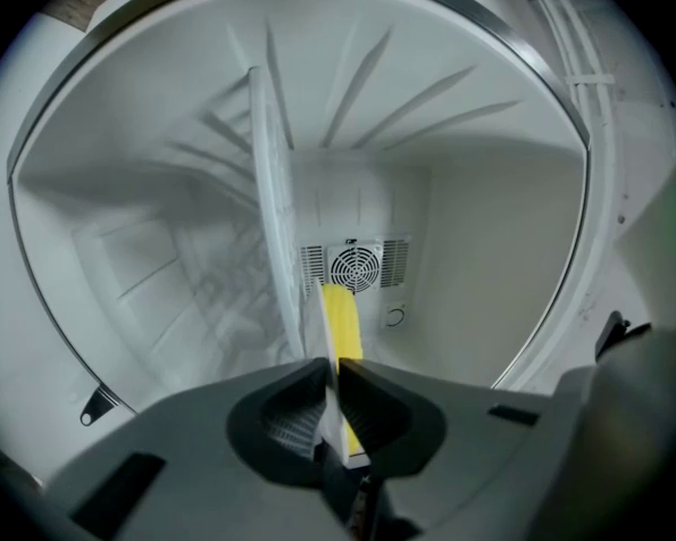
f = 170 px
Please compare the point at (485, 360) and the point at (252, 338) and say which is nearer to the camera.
The point at (485, 360).
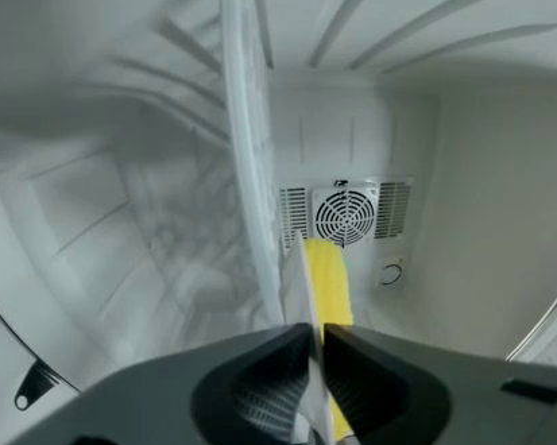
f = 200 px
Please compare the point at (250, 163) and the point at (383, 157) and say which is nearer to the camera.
The point at (250, 163).
